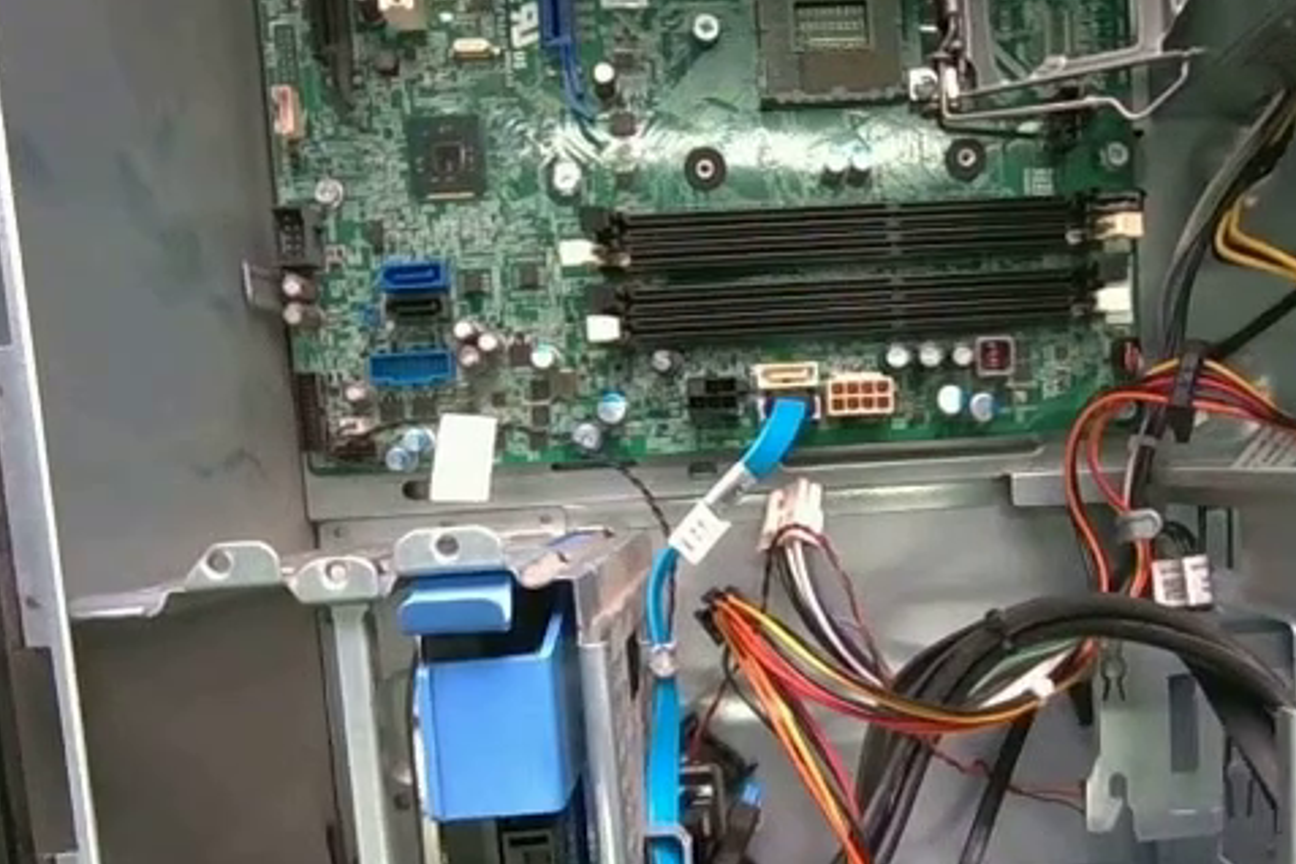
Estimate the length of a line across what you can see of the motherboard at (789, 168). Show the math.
True span ≈ 24.8 cm
Edges: (277, 186), (1132, 157)
Apparent span = √((1132 − 277)² + (186 − 157)²) = 855 px
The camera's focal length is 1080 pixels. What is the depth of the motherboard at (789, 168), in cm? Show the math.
Distance = focal length × true span ÷ apparent span = 1080 × 24.8 ÷ 855 = 31.3 cm
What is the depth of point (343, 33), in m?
0.301
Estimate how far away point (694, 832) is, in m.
0.311
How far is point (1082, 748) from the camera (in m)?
0.350
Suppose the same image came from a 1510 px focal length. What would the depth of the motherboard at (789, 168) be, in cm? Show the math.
Distance = focal length × true span ÷ apparent span = 1510 × 24.8 ÷ 855 = 43.8 cm
